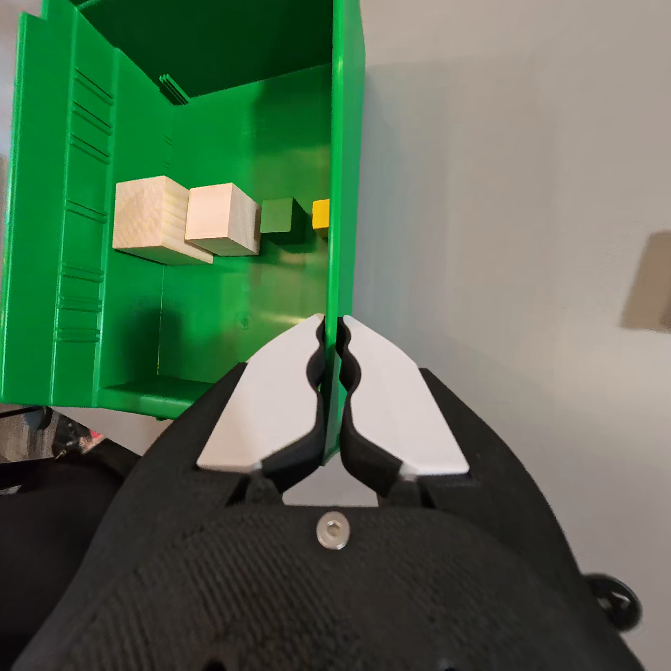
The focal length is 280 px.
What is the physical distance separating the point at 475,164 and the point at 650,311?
0.139m

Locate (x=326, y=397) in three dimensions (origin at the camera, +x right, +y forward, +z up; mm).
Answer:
(-4, 128, -28)

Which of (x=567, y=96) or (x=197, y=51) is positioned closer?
(x=567, y=96)

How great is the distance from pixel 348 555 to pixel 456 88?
0.272m

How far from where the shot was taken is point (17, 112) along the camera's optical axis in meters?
0.173

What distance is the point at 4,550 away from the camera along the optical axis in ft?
0.997

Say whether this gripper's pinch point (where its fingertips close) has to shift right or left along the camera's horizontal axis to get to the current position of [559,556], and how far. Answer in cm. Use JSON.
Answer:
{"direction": "right", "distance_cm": 4.1}

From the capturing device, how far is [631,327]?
0.167 meters

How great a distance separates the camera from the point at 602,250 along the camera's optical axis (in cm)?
17.1

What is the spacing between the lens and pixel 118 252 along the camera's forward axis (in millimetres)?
223

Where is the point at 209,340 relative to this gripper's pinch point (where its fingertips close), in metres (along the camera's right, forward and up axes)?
(-0.108, 0.097, -0.011)

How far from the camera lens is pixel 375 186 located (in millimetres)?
219

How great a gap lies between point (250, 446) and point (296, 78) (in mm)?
277

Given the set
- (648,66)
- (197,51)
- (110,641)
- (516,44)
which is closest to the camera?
(110,641)

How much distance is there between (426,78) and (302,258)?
15.8cm

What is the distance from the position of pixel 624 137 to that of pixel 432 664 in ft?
0.851

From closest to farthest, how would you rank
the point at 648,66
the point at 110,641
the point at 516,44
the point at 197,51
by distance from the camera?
the point at 110,641 < the point at 648,66 < the point at 516,44 < the point at 197,51

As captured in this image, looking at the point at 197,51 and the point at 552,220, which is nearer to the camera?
the point at 552,220

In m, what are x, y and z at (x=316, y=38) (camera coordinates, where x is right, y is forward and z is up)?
(-0.014, 0.200, 0.211)

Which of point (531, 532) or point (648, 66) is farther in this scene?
point (648, 66)

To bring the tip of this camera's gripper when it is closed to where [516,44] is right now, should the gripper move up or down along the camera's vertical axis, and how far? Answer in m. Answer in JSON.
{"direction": "up", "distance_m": 0.184}

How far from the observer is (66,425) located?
1.536 feet

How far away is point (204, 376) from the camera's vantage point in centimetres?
24.3

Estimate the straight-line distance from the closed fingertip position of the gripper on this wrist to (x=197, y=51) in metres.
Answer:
0.246

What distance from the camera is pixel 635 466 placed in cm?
16.6

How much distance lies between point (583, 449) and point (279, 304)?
0.742ft

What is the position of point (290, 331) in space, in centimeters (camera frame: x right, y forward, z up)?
(-1.9, 11.5, 0.2)
